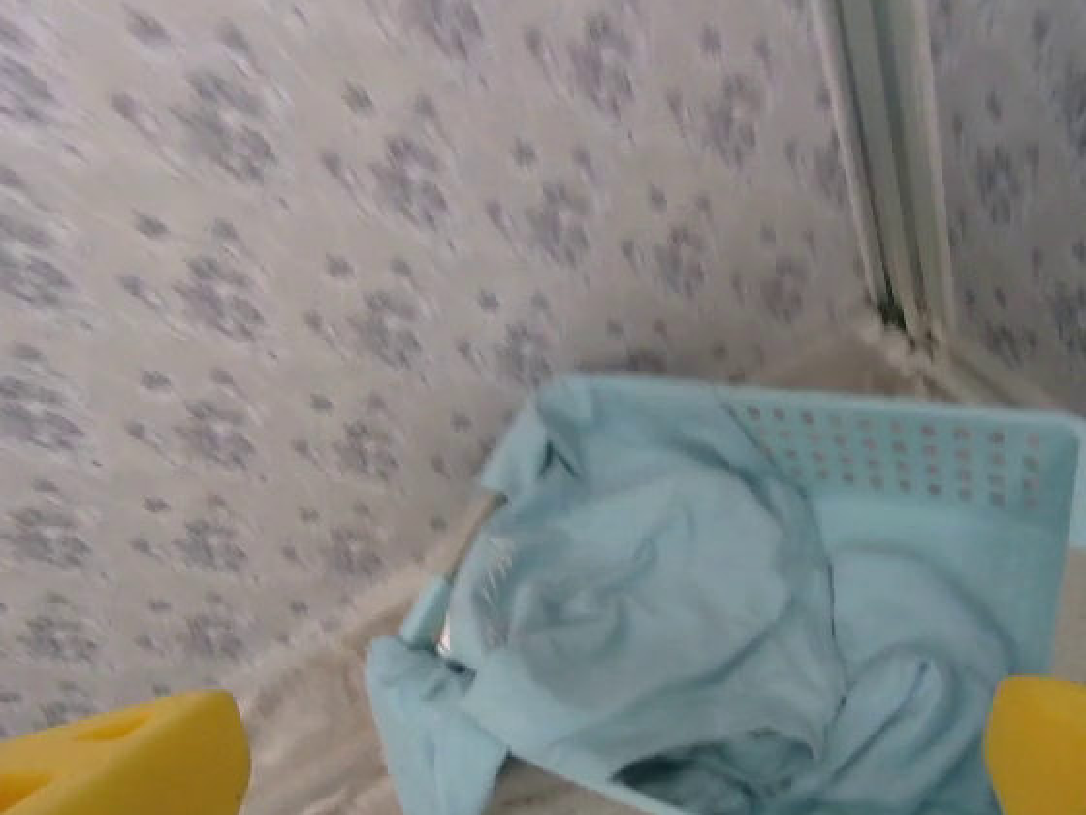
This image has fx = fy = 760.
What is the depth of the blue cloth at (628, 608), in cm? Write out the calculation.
Physical size ≈ 24.8 cm
Edges: (448, 614), (964, 598)
Size in the image = √((964 − 448)² + (614 − 598)²) = 516 px
Distance = focal length × physical size / size in the image = 760 × 24.8 / 516 = 36.5 cm
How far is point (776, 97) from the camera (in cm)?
43.7
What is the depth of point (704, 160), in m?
0.444
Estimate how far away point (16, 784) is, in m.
0.071
